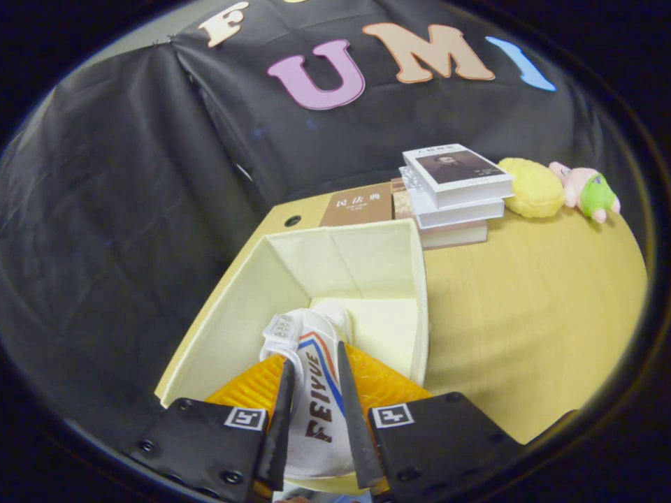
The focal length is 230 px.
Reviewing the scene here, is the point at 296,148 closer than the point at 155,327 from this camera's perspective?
No

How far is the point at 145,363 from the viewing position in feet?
1.43

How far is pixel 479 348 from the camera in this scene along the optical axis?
23.5 centimetres

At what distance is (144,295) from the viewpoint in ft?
1.66

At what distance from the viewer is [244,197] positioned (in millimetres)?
898

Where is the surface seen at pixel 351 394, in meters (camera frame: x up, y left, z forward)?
(-0.072, -0.008, 0.082)

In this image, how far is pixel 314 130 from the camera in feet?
2.60

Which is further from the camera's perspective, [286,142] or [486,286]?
[286,142]

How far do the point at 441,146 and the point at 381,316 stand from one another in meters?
0.57

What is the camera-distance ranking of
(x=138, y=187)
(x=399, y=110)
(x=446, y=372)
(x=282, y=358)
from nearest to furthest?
(x=282, y=358), (x=446, y=372), (x=138, y=187), (x=399, y=110)

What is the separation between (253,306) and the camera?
0.827ft

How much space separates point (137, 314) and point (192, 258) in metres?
0.30

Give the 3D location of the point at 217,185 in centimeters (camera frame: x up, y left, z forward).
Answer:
(30.1, 45.5, 77.5)

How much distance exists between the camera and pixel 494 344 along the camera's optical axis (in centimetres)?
23.0

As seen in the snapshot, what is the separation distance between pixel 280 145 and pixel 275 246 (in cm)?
75.0

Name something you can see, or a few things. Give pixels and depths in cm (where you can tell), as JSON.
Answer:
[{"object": "fluffy yellow plush toy", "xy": [533, 186]}, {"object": "open cream fabric storage box", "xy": [260, 301], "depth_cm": 26.4}, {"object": "light wood-grain tabletop", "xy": [518, 308]}, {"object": "flat brown book", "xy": [358, 205], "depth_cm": 56.2}]

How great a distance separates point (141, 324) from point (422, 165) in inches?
35.91

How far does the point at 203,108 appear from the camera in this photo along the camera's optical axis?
671 mm
